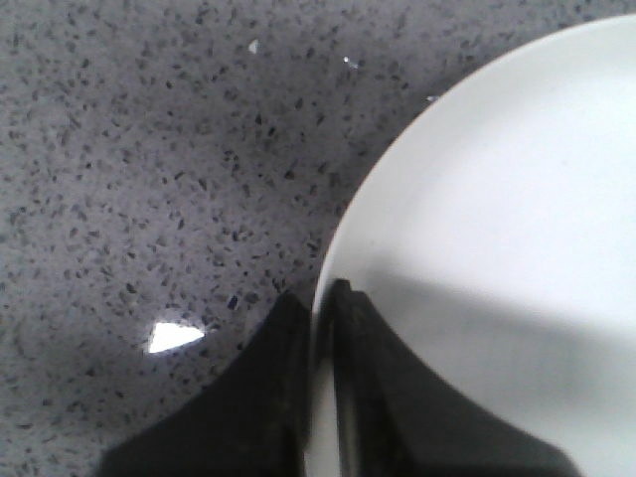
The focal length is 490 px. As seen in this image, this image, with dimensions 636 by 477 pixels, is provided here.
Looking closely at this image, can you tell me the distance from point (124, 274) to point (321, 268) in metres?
0.052

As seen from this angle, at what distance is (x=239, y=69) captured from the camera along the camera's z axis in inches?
5.22

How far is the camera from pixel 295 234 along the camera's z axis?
0.130m

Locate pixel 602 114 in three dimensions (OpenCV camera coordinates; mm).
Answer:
(75, -27, 131)

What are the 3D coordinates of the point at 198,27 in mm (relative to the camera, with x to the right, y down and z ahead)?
(-33, -51, 133)

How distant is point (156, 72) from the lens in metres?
0.133

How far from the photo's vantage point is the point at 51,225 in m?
0.130

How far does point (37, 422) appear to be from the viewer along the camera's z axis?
12.7cm

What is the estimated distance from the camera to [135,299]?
129 millimetres

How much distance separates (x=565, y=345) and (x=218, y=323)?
0.092 meters

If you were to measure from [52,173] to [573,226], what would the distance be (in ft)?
0.459

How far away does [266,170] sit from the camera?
131mm

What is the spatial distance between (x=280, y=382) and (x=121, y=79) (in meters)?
0.095

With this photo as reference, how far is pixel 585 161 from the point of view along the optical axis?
0.131 m

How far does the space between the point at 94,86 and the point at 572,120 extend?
12.8 cm

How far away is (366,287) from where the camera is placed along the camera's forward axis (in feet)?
0.426

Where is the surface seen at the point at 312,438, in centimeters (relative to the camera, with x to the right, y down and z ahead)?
(-0.2, 5.4, 12.0)

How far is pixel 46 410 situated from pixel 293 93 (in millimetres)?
105
